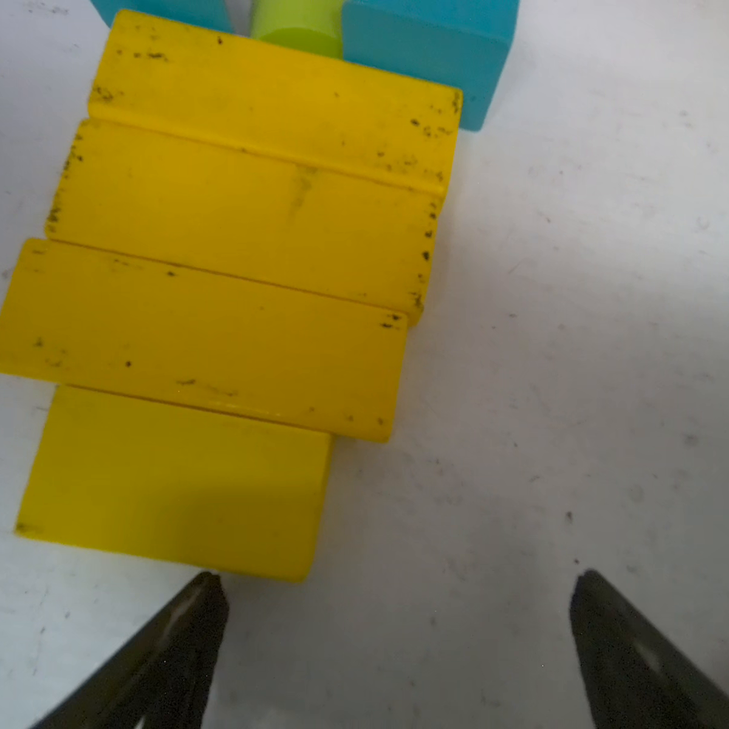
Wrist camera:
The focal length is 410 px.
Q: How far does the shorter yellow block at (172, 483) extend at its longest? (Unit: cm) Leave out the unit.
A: 6.1
